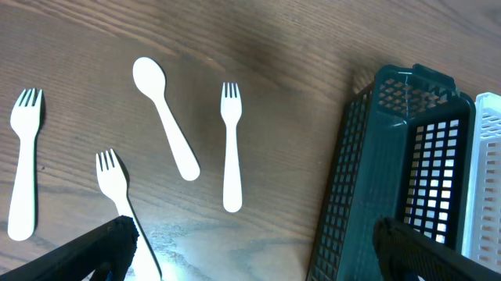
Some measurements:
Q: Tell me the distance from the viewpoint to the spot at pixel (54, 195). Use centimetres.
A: 26.9 cm
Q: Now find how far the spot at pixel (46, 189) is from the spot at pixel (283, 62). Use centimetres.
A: 31.5 cm
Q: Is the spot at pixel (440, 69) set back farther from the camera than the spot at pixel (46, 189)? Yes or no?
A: yes
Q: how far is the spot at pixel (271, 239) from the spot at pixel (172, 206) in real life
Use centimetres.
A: 12.4 cm
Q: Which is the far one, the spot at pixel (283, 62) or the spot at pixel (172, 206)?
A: the spot at pixel (283, 62)
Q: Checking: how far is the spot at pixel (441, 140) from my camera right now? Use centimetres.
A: 30.6 cm
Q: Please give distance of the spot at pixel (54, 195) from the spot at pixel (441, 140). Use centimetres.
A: 44.7 cm
